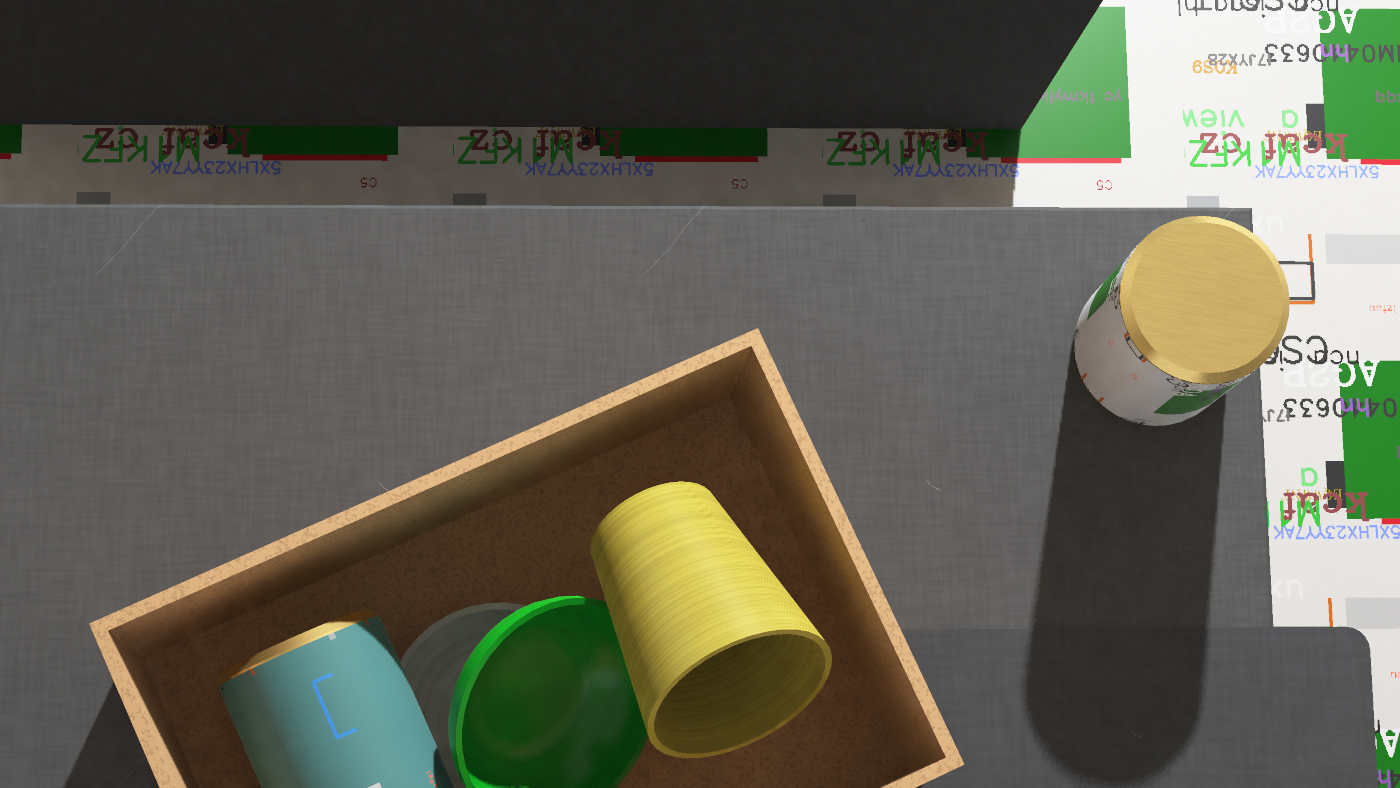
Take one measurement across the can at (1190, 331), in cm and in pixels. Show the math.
True size ≈ 7.1 cm
Edges: (1122, 263), (1240, 381)
Size in the image = √((1240 − 1122)² + (381 − 263)²) = 167 px
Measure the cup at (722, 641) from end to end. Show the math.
True size ≈ 11.4 cm
Edges: (673, 482), (754, 741)
Size in the image = √((754 − 673)² + (741 − 482)²) = 271 px
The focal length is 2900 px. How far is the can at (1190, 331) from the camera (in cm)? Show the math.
Distance from the camera = focal length × true size / size in the image = 2900 × 7.1 / 167 = 123.3 cm
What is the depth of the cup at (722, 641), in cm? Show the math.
Distance from the camera = focal length × true size / size in the image = 2900 × 11.4 / 271 = 122.0 cm
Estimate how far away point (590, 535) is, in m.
1.310
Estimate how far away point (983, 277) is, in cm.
134.9
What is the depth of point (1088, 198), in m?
2.022
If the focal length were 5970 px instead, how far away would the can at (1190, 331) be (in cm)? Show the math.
Distance from the camera = focal length × true size / size in the image = 5970 × 7.1 / 167 = 253.8 cm
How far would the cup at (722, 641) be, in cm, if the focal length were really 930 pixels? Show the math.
Distance from the camera = focal length × true size / size in the image = 930 × 11.4 / 271 = 39.1 cm
